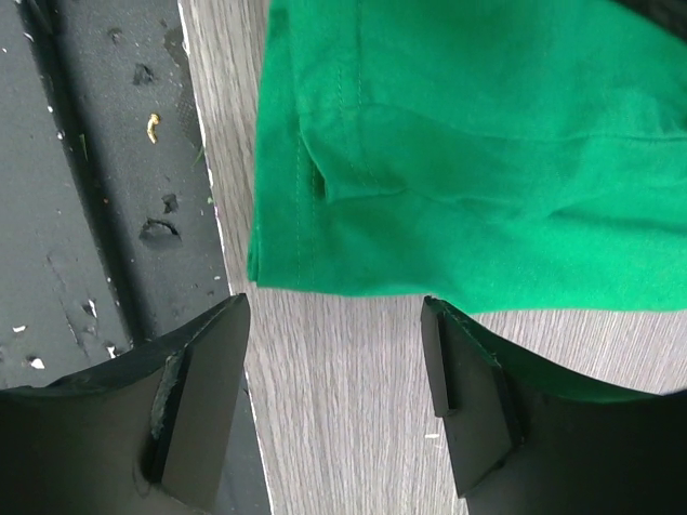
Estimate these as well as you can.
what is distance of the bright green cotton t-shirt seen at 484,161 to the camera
approximately 14.0 centimetres

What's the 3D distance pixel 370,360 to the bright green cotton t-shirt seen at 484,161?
approximately 11.0 centimetres

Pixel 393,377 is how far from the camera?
approximately 21.4 centimetres

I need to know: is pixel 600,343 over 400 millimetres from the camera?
no

